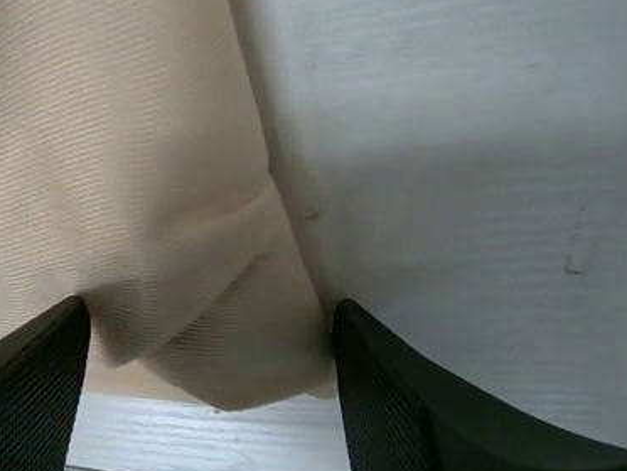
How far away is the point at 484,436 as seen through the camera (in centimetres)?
7.6

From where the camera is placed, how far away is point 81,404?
8.33 inches

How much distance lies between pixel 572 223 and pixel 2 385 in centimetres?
9.7

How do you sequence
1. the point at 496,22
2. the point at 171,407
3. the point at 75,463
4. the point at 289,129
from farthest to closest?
1. the point at 75,463
2. the point at 171,407
3. the point at 289,129
4. the point at 496,22

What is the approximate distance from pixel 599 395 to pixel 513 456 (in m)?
0.088

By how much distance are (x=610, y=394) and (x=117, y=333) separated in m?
0.103

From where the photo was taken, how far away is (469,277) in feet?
0.438

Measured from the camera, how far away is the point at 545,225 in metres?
0.122

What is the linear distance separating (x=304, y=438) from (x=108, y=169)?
3.95 inches

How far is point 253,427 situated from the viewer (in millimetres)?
189

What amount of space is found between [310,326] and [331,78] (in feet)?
0.186

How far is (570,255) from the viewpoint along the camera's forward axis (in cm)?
12.4

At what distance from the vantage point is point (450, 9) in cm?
10.3

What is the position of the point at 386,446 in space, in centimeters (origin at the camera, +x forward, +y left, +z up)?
(9.7, -1.0, -3.0)

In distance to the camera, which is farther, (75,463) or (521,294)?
(75,463)

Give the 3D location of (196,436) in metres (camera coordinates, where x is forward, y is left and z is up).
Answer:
(0.201, 0.036, -0.062)

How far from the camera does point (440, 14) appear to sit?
0.104 meters

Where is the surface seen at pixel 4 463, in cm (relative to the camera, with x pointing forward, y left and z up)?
(8.9, 4.4, -3.2)

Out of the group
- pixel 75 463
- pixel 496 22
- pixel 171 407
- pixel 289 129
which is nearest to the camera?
pixel 496 22

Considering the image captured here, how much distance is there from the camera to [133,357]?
0.143m

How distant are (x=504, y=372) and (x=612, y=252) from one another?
0.038 metres

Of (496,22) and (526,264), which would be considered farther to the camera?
(526,264)
